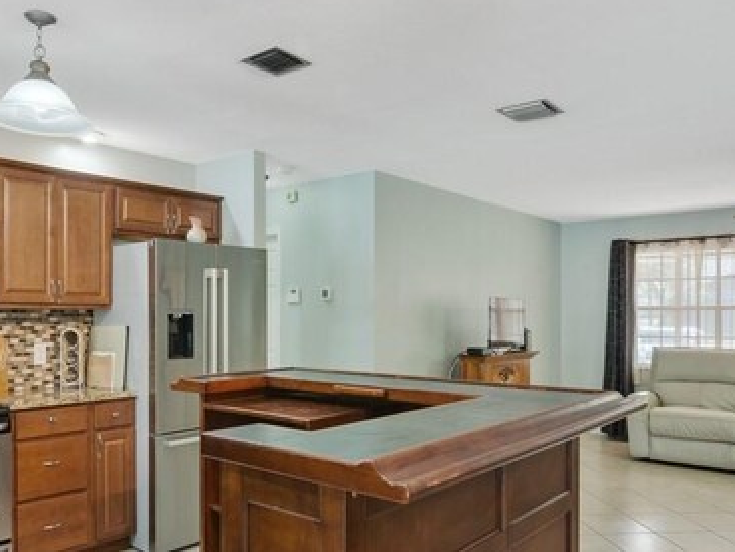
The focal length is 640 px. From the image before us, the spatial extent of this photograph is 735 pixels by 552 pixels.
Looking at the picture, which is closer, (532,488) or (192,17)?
(532,488)

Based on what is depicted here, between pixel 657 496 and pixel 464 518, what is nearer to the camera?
pixel 464 518

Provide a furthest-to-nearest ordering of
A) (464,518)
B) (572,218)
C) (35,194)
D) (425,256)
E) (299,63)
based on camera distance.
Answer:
(572,218), (425,256), (35,194), (299,63), (464,518)

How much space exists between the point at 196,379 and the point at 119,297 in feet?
5.62

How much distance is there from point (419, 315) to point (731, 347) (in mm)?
3530

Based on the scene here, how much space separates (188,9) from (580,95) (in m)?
1.98

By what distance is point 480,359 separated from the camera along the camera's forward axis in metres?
5.32

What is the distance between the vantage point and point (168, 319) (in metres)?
3.63

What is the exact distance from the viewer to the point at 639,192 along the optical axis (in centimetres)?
580

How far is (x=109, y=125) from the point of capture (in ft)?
12.2

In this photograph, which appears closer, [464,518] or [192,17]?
[464,518]

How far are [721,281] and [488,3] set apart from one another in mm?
5502

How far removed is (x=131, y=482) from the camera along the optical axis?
3605 millimetres

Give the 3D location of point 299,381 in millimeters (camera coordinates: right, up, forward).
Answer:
(-259, -400, 2364)

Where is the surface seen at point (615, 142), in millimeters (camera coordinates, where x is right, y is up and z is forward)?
(1575, 846, 4177)

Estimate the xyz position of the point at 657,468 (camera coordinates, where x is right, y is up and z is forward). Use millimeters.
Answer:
(2626, -1755, 5792)

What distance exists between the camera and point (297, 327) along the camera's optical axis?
17.4ft

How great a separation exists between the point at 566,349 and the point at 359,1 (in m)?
6.13

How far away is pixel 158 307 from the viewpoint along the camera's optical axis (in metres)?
3.58

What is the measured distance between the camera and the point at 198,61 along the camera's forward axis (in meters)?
2.82

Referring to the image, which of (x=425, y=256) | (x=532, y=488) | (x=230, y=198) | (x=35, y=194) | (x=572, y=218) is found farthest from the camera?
(x=572, y=218)

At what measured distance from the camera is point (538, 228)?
7.26 metres

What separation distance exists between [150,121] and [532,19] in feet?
7.26
